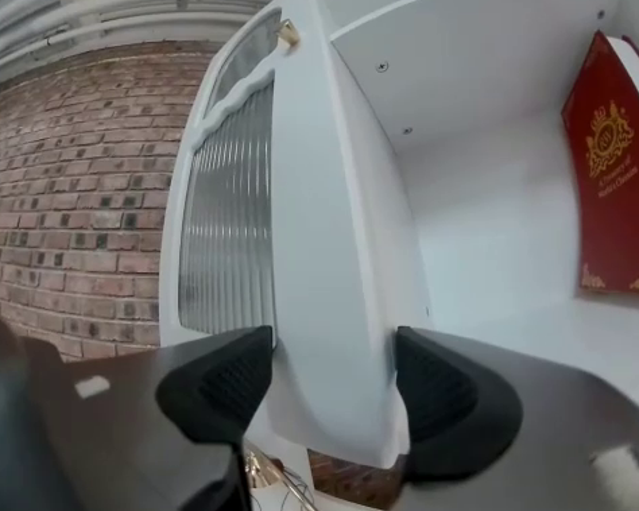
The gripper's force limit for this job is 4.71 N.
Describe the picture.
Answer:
A gripper with black fingertips is at a white cabinet with a ribbed glass door and a red item with gold designs inside, with a brick wall in the background.
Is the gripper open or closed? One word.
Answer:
Open
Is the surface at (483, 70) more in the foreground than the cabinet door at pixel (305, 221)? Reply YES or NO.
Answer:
NO
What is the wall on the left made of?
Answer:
Reddish-brown brick
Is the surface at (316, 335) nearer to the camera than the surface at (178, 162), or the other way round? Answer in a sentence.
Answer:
In the depth comparison of the surface at (178, 162) and the surface at (316, 335), the closer one is the surface at (316, 335).
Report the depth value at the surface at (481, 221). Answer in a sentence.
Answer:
Seen from the camera, the surface at (481, 221) lies at a depth of 0.252 m.
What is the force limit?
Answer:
The gripper's force limit is 4.71 N.
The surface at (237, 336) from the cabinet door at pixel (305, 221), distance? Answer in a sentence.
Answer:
The estimated distance from the cabinet door at pixel (305, 221) to the surface at (237, 336) is 0.065 m.
